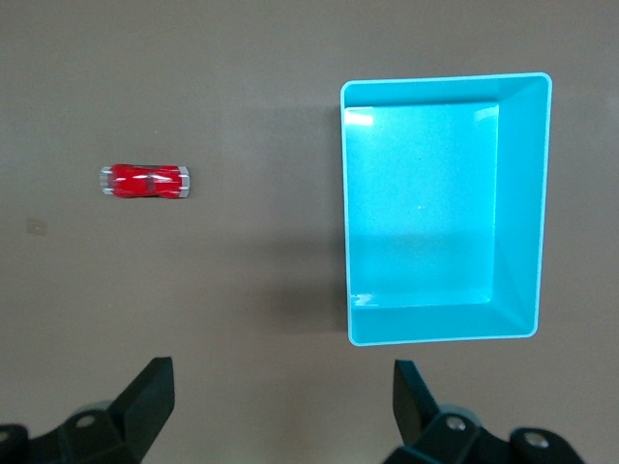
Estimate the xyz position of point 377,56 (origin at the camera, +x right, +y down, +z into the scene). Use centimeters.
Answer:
(9.1, -24.4, 51.3)

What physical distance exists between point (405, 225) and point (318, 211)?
0.13m

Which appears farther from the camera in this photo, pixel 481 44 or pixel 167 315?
pixel 167 315

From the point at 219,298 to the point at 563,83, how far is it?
1.914 feet

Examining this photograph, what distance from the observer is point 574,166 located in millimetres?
538

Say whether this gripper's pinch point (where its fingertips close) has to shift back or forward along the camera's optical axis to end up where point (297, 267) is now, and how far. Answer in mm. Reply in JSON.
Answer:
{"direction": "forward", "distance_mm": 395}

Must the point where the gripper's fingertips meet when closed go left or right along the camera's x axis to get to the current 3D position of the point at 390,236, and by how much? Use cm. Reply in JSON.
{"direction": "right", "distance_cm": 12.6}

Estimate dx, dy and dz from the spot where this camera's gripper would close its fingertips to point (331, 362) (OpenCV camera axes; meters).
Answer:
(0.041, 0.141, 0.419)

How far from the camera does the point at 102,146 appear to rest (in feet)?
1.74

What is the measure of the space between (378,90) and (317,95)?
103mm

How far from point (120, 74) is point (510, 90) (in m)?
0.52

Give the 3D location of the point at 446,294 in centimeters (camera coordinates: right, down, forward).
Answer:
(20.4, 9.2, 56.7)

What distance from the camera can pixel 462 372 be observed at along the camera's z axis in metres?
0.59

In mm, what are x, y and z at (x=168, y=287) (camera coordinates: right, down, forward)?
(-216, 81, 562)

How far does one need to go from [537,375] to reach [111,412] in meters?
0.66

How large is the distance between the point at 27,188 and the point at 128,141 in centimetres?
16.4

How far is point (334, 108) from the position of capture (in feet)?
1.72

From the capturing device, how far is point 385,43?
1.675 ft

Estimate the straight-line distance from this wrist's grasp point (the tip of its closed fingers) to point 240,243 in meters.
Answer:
0.40

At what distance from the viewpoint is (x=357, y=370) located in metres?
0.58

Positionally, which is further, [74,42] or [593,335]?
[593,335]

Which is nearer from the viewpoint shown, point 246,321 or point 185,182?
point 185,182

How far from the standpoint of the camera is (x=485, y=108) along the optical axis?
1.722 ft

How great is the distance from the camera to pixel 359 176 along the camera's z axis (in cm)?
53.9

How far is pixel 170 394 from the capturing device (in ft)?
0.48
